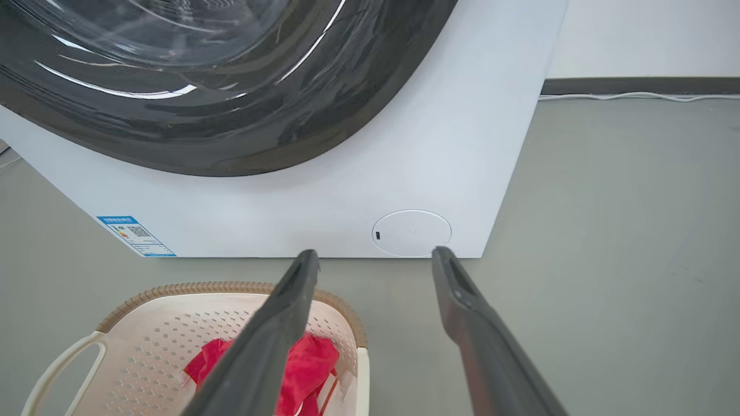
The photo places the white washing machine @ column 462, row 144 at a depth of 287 millimetres.
Of the point at column 440, row 341 and the basket @ column 219, row 288, the one with the larger depth is the point at column 440, row 341.
The z-distance from the camera to the point at column 535, row 44 is 211 millimetres.
As far as I can tell, the point at column 379, row 110 is 238 millimetres from the camera.
